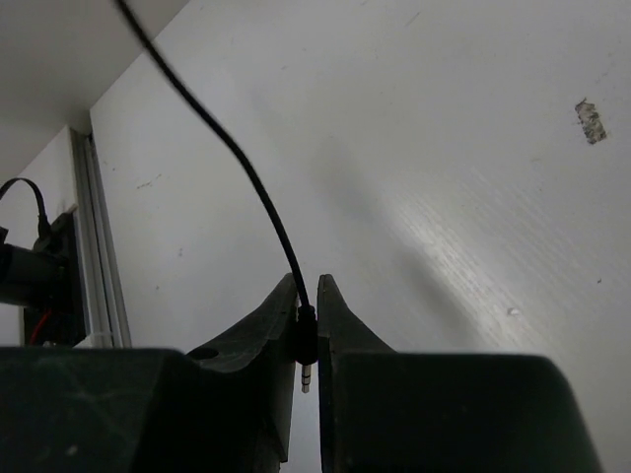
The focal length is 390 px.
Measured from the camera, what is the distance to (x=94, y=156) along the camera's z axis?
55.0cm

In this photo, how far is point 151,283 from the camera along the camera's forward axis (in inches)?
14.77

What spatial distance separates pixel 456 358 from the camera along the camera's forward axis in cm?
3.3

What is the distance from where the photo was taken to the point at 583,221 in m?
0.210

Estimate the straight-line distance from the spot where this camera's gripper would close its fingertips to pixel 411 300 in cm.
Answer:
11.3

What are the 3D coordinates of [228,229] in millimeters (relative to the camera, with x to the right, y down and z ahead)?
(-86, -4, 347)

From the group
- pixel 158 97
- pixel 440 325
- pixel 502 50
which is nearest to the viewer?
pixel 440 325

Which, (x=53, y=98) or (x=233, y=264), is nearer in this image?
(x=233, y=264)

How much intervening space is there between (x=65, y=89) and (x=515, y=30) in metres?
0.611

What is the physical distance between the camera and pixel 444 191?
25.7 cm

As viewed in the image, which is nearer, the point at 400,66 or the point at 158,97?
the point at 400,66

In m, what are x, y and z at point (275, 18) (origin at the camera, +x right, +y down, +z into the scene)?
(-0.055, -0.243, 0.433)

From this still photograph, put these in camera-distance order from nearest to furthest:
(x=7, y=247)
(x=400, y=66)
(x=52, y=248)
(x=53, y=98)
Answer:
(x=400, y=66)
(x=7, y=247)
(x=52, y=248)
(x=53, y=98)

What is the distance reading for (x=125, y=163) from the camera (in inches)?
19.11

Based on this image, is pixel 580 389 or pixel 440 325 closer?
pixel 580 389

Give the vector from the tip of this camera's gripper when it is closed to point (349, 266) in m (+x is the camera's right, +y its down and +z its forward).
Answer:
(0.024, 0.004, 0.123)

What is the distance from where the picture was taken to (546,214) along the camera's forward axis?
0.722 ft

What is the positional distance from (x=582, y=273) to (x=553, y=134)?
3.48 inches

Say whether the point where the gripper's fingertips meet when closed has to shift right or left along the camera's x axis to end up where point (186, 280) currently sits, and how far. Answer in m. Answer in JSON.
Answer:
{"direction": "left", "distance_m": 0.119}

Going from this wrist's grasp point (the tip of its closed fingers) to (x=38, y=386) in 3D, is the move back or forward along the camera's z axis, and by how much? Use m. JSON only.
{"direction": "back", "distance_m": 0.118}

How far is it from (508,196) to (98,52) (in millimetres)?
604

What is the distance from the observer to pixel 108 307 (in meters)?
0.397

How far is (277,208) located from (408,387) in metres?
0.301

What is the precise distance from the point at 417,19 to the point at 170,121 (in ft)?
1.002

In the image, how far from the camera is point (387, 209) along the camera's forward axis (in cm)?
27.3

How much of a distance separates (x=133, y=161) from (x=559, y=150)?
0.453m

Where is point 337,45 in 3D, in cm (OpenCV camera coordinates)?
(1.3, -17.8, 36.4)
